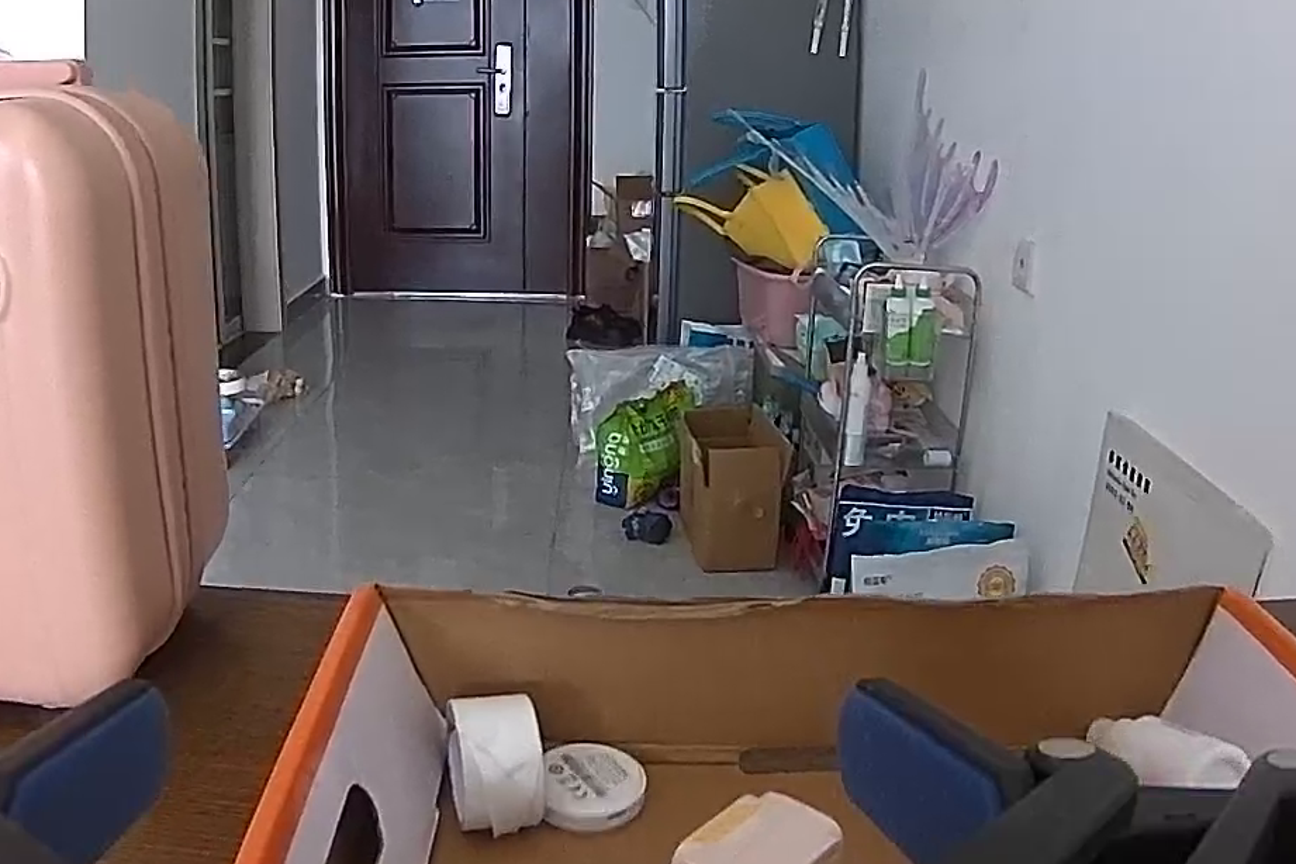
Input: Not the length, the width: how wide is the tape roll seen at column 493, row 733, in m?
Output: 0.03 meters
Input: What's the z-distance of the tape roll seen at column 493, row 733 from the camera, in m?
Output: 0.32 meters
